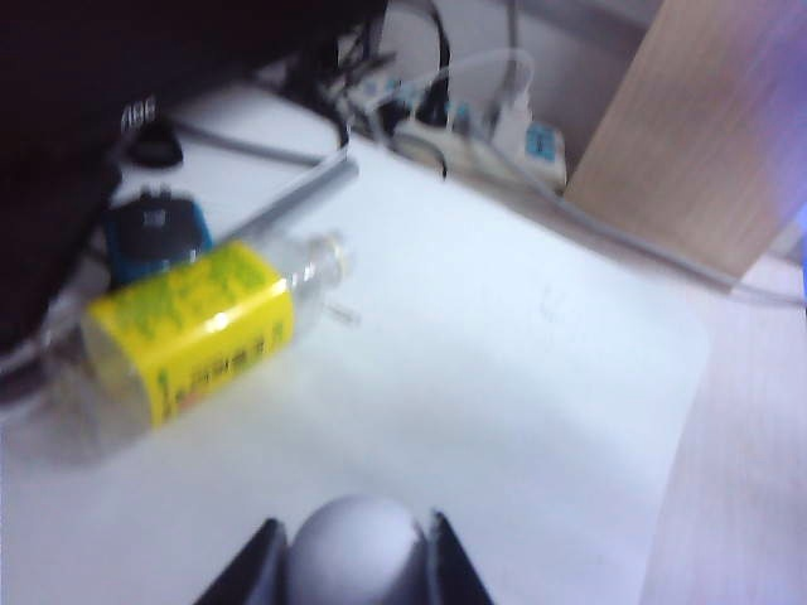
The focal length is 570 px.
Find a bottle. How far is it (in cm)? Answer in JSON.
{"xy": [158, 343], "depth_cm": 25.3}
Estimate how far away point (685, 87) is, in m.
0.506
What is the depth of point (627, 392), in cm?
38.7
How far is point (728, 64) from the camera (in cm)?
48.2
